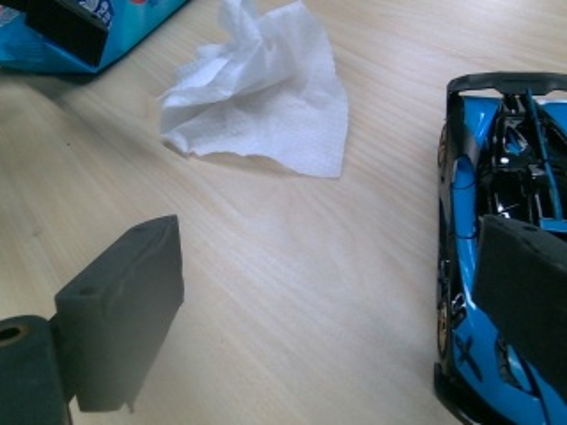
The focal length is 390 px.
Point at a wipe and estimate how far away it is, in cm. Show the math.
Location: (254, 101)
Edges: (179, 68), (344, 95)
Span in pixels = √((344 - 179)² + (95 - 68)²) = 167 px
Actual span ≈ 9.9 cm
Depth = focal length · actual span / span in pixels = 390 · 9.9 / 167 = 23.1 cm
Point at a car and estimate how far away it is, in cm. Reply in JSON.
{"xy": [530, 165], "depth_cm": 14.5}
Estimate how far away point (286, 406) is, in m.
0.135
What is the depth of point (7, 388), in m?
0.048
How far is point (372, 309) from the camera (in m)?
0.152
